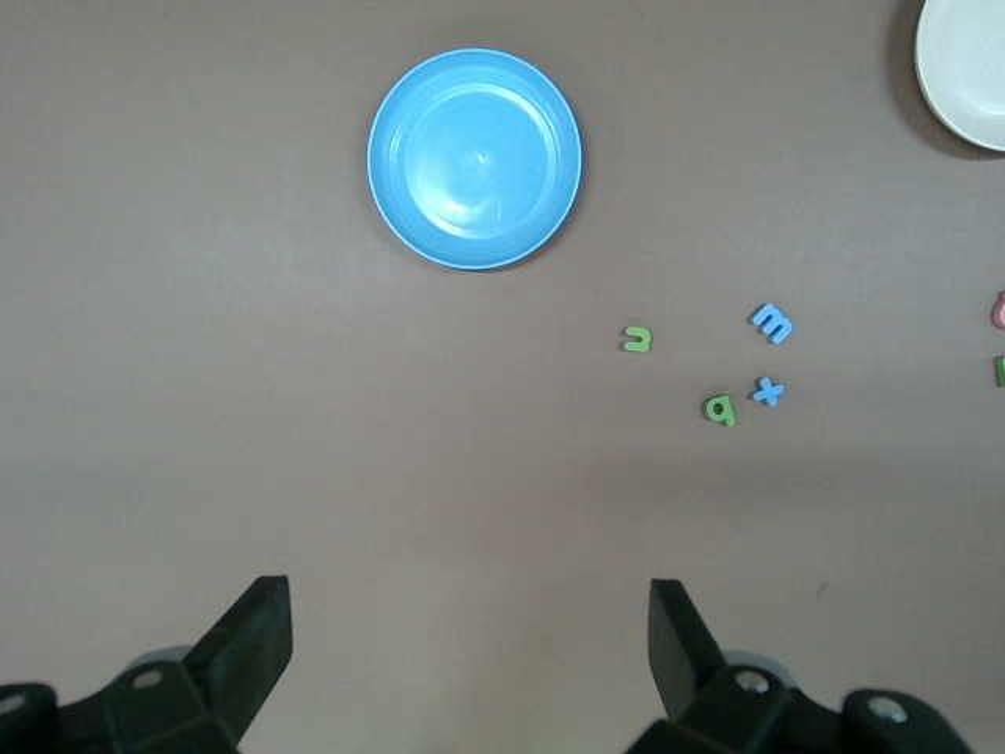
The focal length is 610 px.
Turning the image 90 degrees clockwise, in which half would the blue cross-shaped letter located at (770, 391) land, bottom or top?

bottom

When the blue cross-shaped letter located at (770, 391) is dragged toward the photo's centre, which side of it trails, right or left?

right

